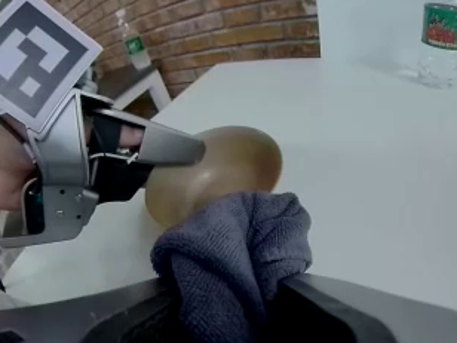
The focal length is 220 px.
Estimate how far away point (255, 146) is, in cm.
20.3
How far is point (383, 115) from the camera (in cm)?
24.7
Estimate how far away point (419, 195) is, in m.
0.162
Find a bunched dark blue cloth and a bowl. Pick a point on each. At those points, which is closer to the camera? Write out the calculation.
Bunched dark blue cloth: at (233, 269), depth: about 8.5 cm
Bowl: at (226, 168), depth: about 21.7 cm
Depths: 8.5 < 21.7
Answer: bunched dark blue cloth
